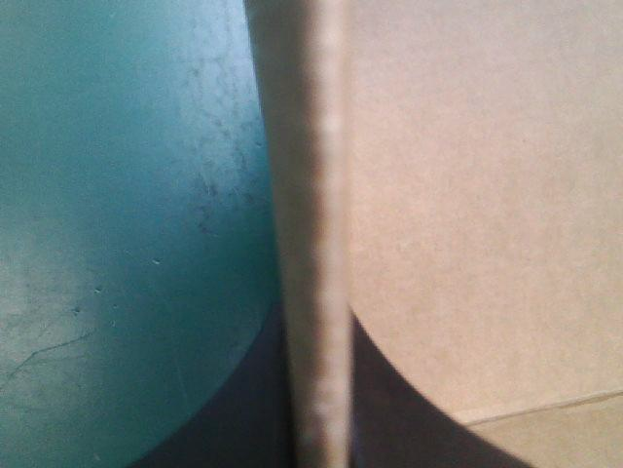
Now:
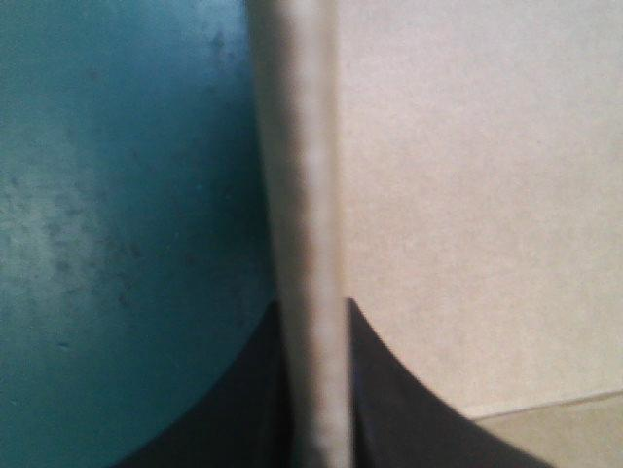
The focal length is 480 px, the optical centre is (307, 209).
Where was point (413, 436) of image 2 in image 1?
on the gripper
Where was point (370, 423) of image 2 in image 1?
on the gripper
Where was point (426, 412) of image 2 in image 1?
on the gripper
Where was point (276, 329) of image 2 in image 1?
on the gripper
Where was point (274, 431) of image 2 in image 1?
on the gripper
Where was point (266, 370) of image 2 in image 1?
on the gripper
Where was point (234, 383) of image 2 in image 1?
on the gripper
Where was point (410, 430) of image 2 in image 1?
on the gripper
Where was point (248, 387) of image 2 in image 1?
on the gripper
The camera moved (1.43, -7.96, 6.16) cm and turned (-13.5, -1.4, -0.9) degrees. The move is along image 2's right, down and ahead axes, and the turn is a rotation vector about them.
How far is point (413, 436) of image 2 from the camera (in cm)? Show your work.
Same point in image 1: it moves with the camera, so can't triangulate
Depth: about 6.4 cm
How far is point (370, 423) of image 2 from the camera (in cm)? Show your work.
Same point in image 1: it moves with the camera, so can't triangulate
Depth: about 6.8 cm
